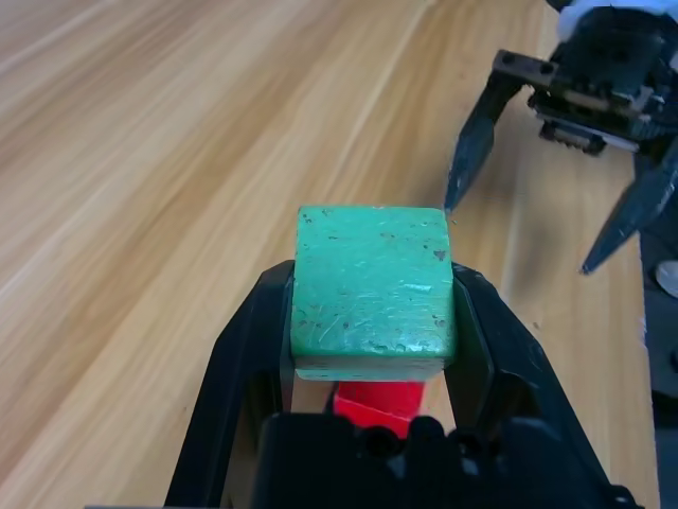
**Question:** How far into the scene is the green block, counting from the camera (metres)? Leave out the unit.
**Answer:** 0.102

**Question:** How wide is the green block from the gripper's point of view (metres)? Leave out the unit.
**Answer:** 0.039

